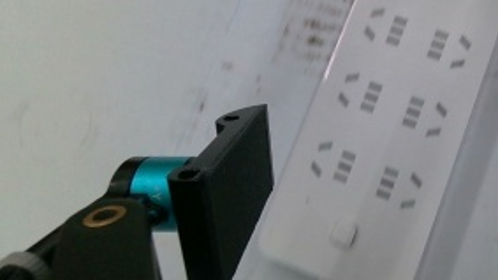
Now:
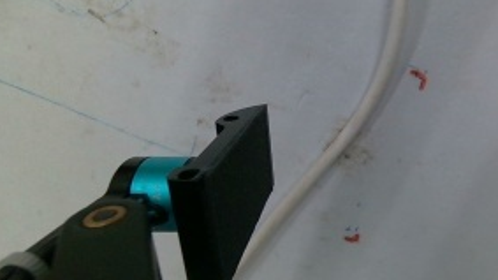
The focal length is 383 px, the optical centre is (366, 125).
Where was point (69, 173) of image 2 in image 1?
out of view
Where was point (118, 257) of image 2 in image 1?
on the gripper
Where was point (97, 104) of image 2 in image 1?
out of view
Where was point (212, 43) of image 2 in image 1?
out of view
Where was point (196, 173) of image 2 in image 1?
on the gripper
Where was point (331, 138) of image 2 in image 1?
out of view
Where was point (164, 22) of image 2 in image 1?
out of view
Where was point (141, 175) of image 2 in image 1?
on the gripper
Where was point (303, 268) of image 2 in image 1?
out of view
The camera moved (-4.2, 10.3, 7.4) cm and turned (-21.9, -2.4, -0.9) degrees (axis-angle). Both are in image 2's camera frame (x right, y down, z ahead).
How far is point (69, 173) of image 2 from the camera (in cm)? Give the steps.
In image 1: out of view, so can't triangulate
Depth ≈ 22.4 cm
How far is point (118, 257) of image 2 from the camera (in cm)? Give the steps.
In image 1: it moves with the camera, so can't triangulate
Depth ≈ 5.7 cm
